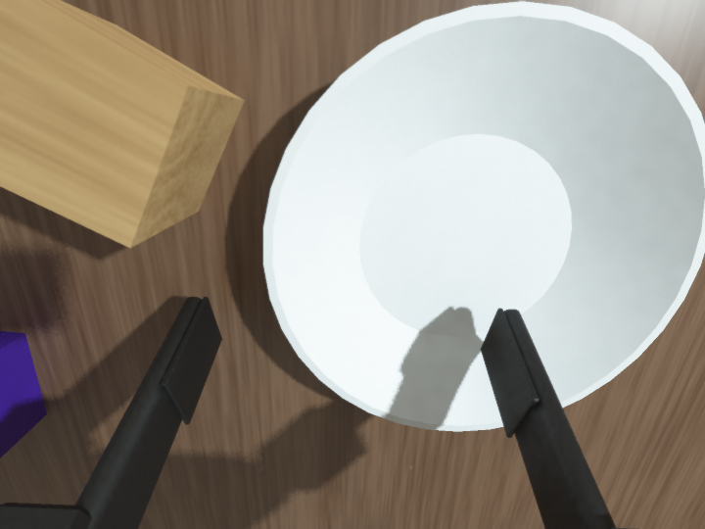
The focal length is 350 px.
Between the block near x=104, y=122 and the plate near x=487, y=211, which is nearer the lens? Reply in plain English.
Checking the plate near x=487, y=211 against the block near x=104, y=122, the one with less depth is the block.

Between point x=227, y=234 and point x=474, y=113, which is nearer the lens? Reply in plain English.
Checking point x=474, y=113 against point x=227, y=234, the one with less depth is point x=474, y=113.

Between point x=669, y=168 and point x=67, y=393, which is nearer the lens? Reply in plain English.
Checking point x=67, y=393 against point x=669, y=168, the one with less depth is point x=669, y=168.

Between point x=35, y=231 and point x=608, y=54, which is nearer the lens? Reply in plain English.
Checking point x=608, y=54 against point x=35, y=231, the one with less depth is point x=608, y=54.

